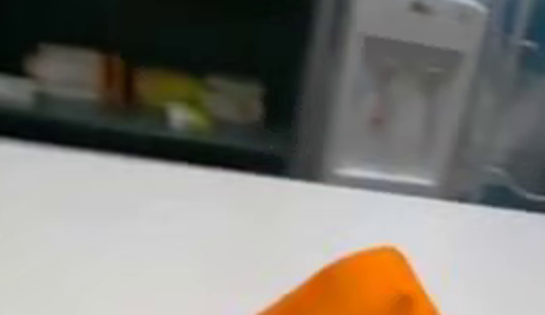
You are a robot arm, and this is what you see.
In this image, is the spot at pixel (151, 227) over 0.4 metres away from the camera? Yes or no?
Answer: yes
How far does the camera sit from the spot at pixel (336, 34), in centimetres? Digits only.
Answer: 164.3
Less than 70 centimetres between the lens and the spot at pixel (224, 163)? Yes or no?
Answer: no
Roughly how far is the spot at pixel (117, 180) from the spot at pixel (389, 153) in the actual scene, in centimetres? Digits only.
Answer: 106.4
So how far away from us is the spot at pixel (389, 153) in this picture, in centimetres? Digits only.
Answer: 161.9
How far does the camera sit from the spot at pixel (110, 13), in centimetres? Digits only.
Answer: 183.4
